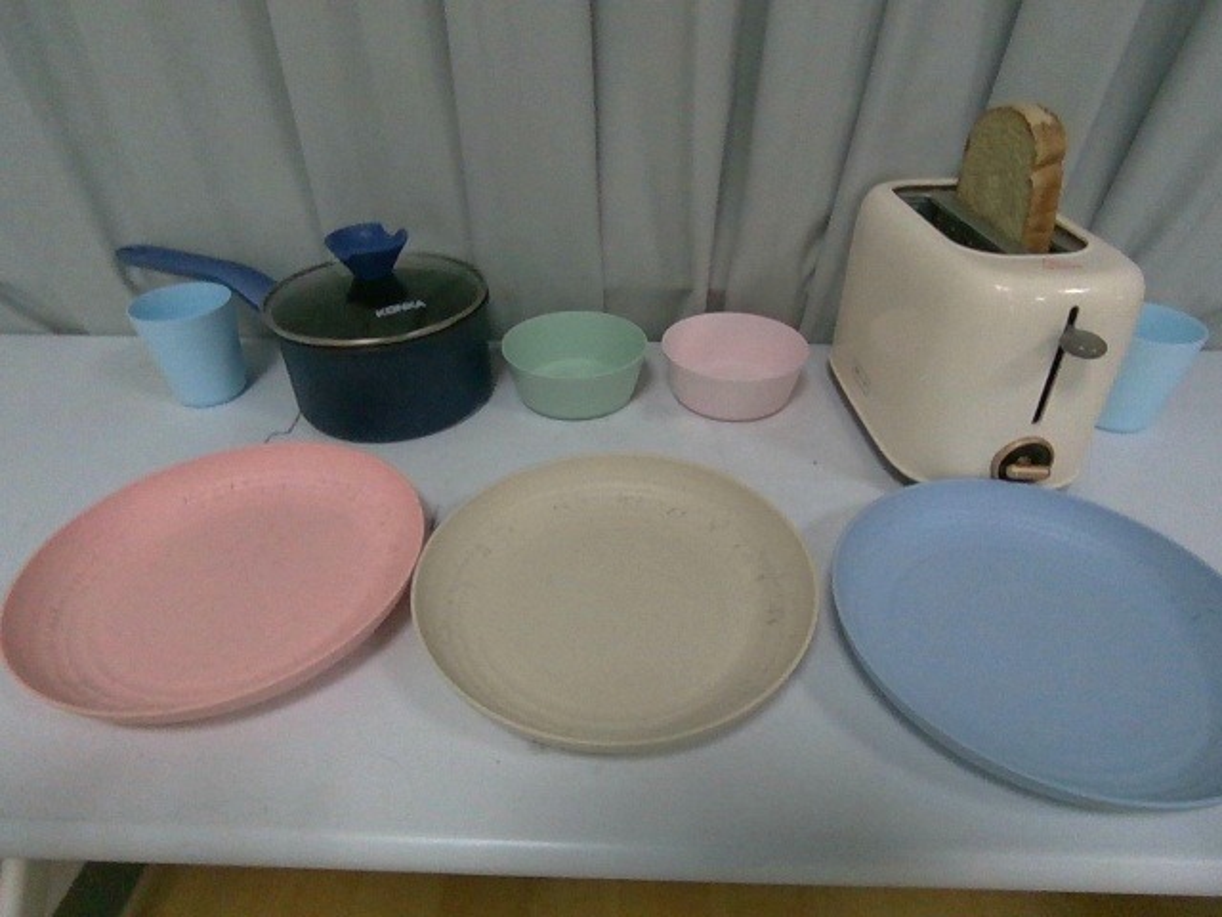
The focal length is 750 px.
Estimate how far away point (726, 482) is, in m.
0.50
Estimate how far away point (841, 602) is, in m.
0.41
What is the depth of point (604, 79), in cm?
55.7
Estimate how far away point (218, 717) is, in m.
0.36
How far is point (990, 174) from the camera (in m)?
0.53
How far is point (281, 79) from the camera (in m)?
0.55
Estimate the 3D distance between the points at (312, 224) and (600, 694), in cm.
45.8
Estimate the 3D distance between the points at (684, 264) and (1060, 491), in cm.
33.3
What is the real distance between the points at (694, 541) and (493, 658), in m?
0.15
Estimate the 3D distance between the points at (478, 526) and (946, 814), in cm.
29.2
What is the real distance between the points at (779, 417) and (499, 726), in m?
0.34
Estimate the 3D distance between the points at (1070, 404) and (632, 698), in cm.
32.1
